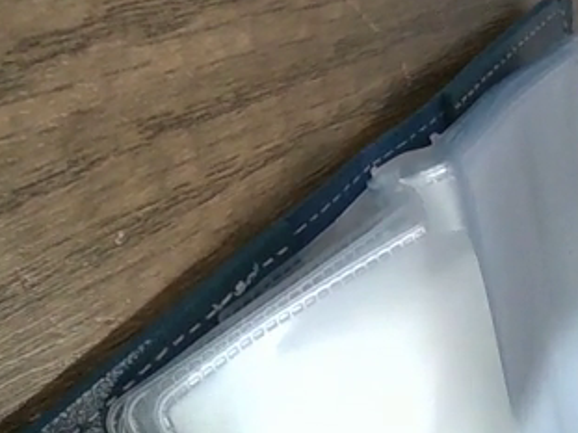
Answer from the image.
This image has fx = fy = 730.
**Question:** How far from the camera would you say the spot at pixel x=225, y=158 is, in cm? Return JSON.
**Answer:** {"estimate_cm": 10.0}

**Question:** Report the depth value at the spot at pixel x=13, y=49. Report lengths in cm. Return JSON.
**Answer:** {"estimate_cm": 7.6}

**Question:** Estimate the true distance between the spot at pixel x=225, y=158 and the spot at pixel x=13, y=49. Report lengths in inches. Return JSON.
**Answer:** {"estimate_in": 1.3}

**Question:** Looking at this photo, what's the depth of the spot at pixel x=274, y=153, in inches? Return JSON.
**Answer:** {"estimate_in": 4.2}

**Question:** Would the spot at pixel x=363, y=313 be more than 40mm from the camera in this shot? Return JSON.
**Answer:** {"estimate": true}

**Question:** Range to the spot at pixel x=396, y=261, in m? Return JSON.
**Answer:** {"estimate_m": 0.107}

